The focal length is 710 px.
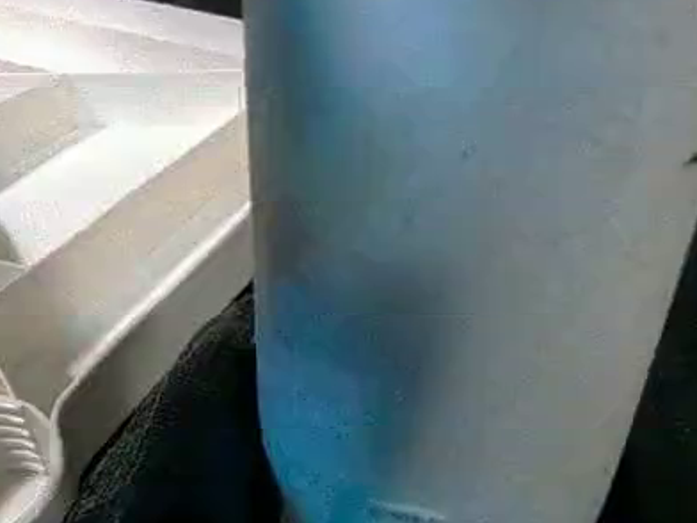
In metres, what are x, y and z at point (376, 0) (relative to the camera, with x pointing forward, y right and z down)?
(0.048, 0.002, -0.018)

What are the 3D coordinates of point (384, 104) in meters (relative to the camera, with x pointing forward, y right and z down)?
(0.051, 0.003, -0.011)

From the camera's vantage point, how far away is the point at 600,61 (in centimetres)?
4.7

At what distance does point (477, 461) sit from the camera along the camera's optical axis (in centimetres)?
6.4

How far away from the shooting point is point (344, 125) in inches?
2.09

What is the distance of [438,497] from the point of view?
6.6 cm

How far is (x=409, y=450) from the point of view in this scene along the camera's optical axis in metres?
0.064

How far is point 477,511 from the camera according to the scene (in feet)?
0.220

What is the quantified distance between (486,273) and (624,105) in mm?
16

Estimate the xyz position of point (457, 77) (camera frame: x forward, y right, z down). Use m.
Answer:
(0.048, 0.008, -0.013)

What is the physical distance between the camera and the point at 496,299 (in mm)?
56

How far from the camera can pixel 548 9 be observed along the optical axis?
46mm

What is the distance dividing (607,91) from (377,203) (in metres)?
0.018

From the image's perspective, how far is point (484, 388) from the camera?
0.197ft
